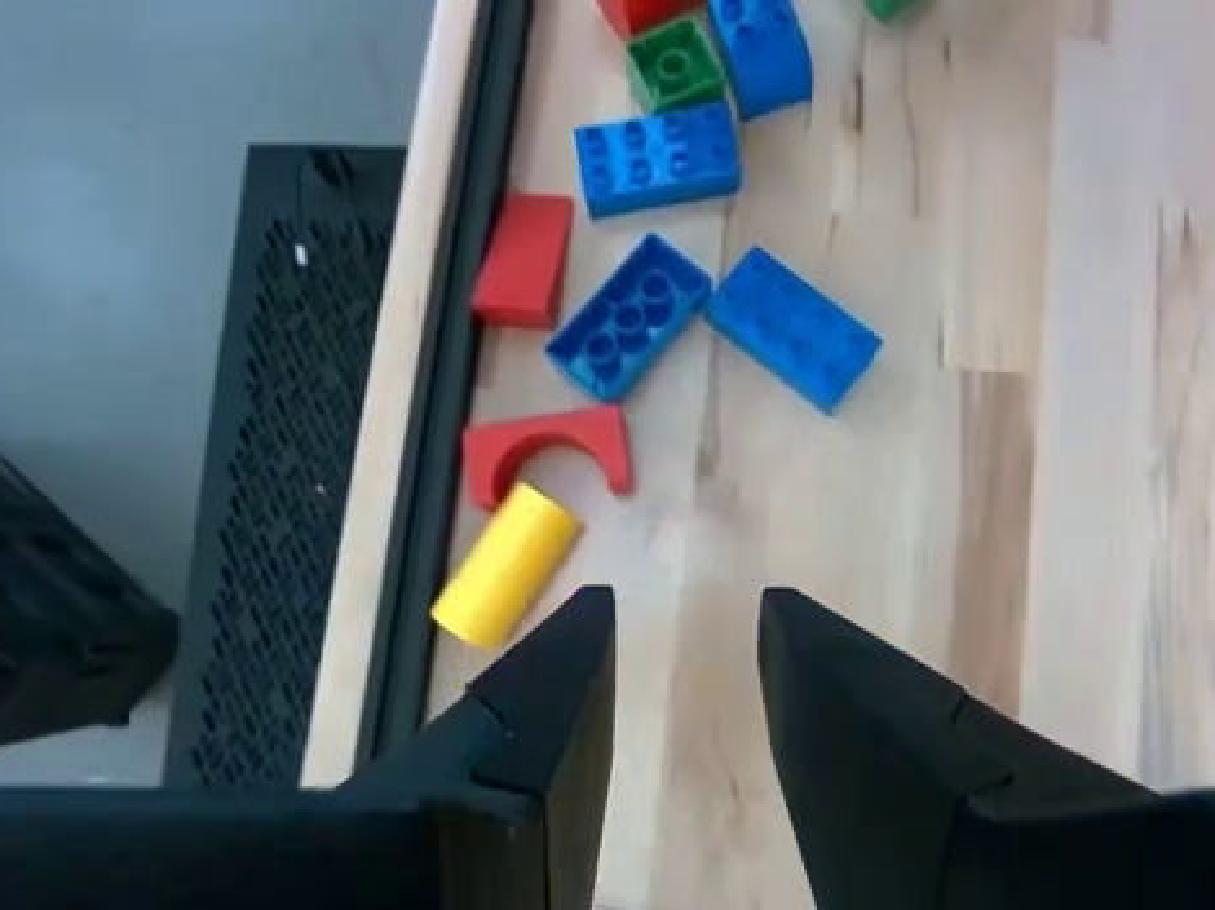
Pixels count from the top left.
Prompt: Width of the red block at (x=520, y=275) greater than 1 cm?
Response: yep

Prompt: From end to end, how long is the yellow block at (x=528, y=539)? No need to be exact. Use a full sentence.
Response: Physically, the yellow block at (x=528, y=539) is about 6 cm in length.

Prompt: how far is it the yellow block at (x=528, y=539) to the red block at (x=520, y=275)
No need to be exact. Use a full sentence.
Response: The direct distance between the yellow block at (x=528, y=539) and the red block at (x=520, y=275) works out to 11 cm.

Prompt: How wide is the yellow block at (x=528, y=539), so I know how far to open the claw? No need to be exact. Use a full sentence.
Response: The real width of the yellow block at (x=528, y=539) is roughly 3 cm.

